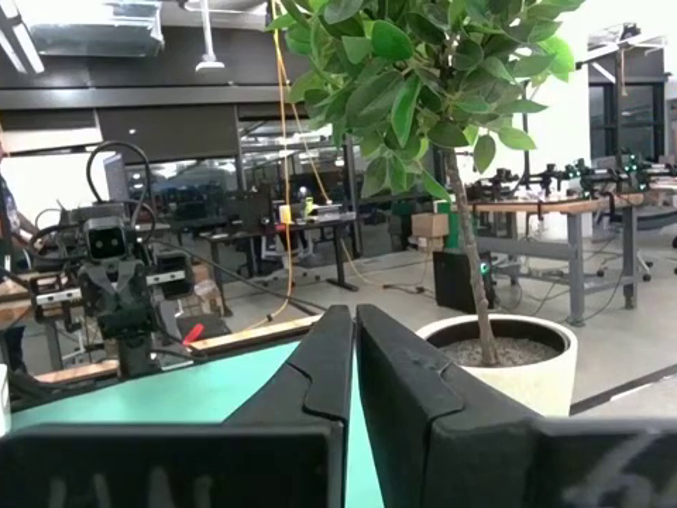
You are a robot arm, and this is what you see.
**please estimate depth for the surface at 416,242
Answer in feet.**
19.5 ft

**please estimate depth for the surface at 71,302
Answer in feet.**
1.8 ft

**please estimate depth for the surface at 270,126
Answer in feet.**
15.4 ft

